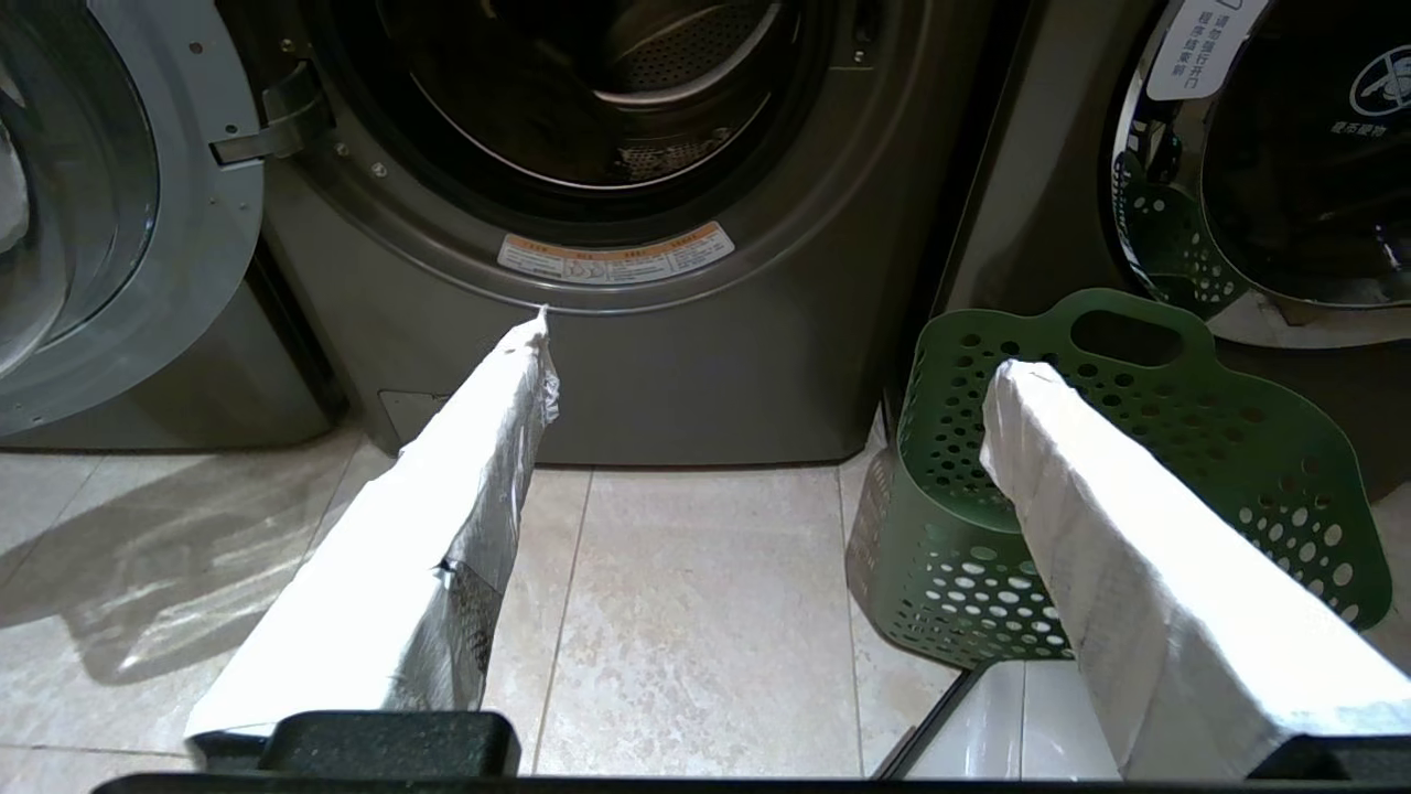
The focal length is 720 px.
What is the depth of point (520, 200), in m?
0.75
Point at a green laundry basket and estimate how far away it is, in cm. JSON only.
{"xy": [1237, 433], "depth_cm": 71.9}
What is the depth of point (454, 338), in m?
0.80
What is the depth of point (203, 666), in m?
0.81
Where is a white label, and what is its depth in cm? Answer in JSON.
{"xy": [648, 263], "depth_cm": 75.7}
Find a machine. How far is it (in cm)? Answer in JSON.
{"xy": [756, 185], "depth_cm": 69.9}
